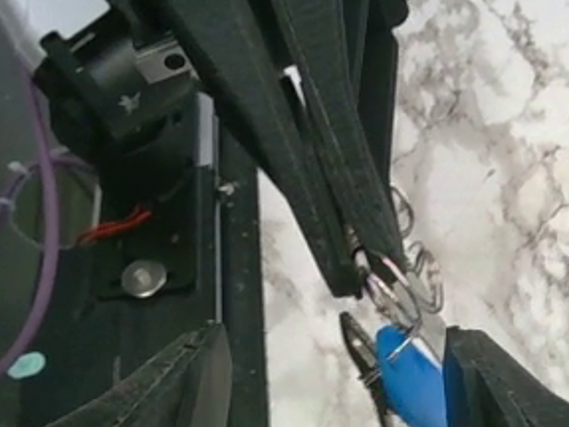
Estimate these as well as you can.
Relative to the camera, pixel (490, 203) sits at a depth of 53.2 cm.
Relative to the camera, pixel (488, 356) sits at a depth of 11.8 cm.
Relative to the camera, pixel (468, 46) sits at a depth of 62.8 cm.
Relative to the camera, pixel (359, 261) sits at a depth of 17.0 cm.
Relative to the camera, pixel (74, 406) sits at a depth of 48.8 cm.
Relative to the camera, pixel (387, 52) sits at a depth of 20.8 cm.
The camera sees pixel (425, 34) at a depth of 64.6 cm.
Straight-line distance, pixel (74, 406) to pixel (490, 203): 30.3 cm.
